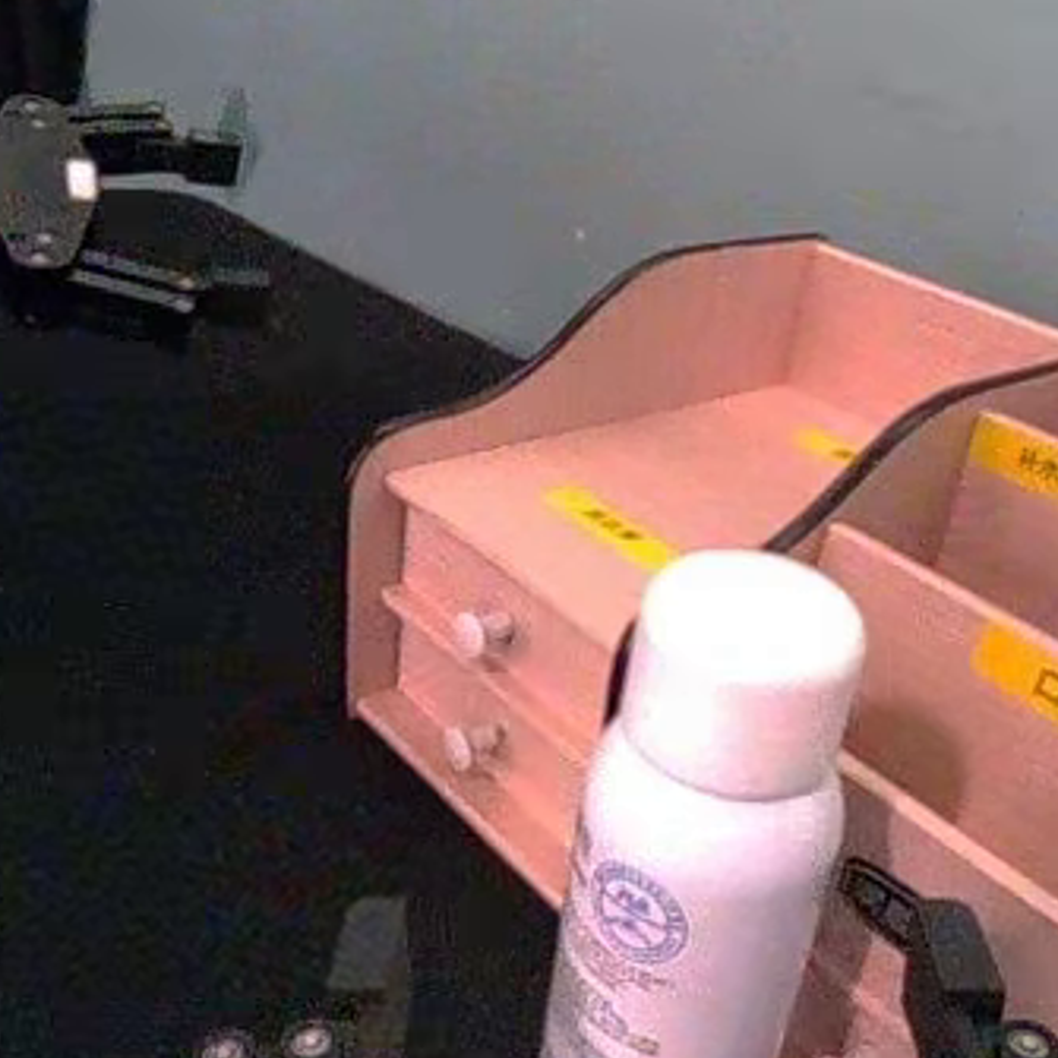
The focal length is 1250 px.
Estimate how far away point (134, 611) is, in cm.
42.7
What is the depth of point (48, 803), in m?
0.341
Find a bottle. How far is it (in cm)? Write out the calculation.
Location: (712, 803)
Opposite edges: (573, 863), (818, 912)
Apparent size = √((818 − 573)² + (912 − 863)²) = 250 px
Physical size ≈ 4.1 cm
Distance = focal length × physical size ÷ apparent size = 1250 × 4.1 ÷ 250 = 20.5 cm
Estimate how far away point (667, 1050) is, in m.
0.213
